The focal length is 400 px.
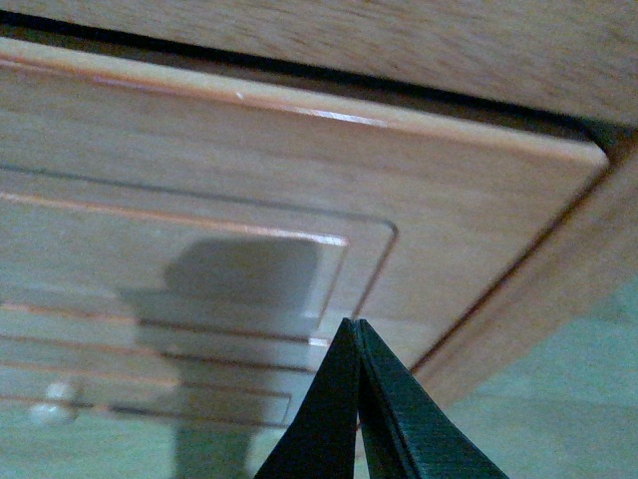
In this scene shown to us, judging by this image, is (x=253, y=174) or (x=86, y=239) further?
(x=86, y=239)

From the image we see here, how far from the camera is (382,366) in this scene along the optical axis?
0.079m

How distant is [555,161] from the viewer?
0.288 feet

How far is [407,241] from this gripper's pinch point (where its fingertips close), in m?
0.030

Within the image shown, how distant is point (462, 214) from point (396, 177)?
0.022 metres

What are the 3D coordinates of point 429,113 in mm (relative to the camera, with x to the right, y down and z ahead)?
(23, -27, 83)

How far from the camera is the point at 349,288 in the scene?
129 mm

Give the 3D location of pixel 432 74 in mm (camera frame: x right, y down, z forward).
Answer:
(22, -33, 77)

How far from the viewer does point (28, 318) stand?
0.157 meters

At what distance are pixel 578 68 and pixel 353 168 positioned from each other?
48mm

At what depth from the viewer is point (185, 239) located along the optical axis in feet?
0.368

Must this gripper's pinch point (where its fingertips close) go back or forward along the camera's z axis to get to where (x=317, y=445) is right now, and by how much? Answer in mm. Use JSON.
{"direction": "back", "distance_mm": 40}

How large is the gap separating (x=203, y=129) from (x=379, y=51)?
3.9 centimetres

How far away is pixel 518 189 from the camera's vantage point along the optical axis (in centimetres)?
9.3

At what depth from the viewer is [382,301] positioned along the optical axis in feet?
0.441

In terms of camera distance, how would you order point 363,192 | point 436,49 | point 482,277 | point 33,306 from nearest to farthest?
1. point 436,49
2. point 363,192
3. point 482,277
4. point 33,306

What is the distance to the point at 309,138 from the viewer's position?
0.084m

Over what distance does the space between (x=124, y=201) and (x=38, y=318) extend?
9.4cm

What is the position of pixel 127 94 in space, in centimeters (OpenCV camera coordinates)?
(-3.8, -3.0, 7.8)

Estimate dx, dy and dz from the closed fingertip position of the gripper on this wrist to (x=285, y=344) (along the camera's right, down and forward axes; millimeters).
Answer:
(-22, 19, 64)

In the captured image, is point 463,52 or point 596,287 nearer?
point 463,52

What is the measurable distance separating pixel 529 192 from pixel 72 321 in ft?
0.552

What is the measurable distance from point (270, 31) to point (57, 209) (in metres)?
0.074

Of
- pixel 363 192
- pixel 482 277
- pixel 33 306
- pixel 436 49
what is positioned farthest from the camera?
pixel 33 306

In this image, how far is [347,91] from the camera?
0.081 metres

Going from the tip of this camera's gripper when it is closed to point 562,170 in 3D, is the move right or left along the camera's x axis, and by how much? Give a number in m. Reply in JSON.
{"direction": "right", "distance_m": 0.048}

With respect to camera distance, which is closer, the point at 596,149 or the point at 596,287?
the point at 596,149
